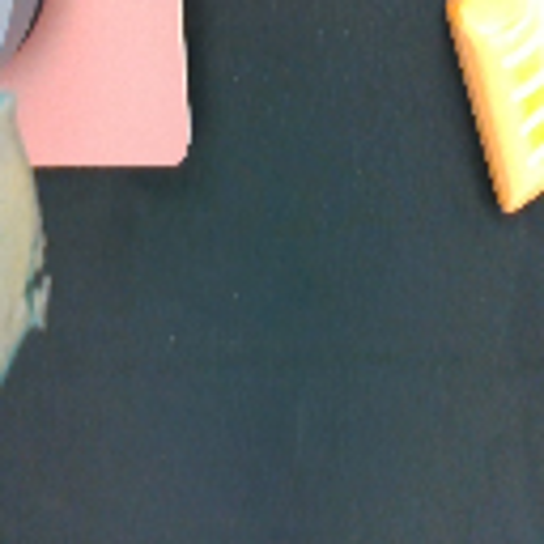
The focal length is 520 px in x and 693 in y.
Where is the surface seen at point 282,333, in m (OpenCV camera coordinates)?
(0.008, 0.031, 0.376)

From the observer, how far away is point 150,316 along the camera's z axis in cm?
36.8

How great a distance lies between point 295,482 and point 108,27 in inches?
11.12

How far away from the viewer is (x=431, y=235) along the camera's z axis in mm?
355

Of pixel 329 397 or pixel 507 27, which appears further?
pixel 329 397

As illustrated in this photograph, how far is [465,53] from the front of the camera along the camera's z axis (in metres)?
0.298

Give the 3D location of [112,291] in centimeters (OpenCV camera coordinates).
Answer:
(-11.1, 0.7, 36.2)

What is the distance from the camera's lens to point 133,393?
0.387m

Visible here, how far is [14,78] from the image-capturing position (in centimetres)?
28.9

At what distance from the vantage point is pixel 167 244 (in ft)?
1.157

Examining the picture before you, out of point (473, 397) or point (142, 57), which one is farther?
point (473, 397)

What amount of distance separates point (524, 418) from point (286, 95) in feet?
0.859

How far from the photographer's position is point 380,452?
0.410 meters

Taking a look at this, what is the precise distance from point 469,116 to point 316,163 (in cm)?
9.8

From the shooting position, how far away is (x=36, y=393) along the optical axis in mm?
385

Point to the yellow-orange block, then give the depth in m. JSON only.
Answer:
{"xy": [507, 95], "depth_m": 0.293}

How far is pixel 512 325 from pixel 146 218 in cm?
26.5
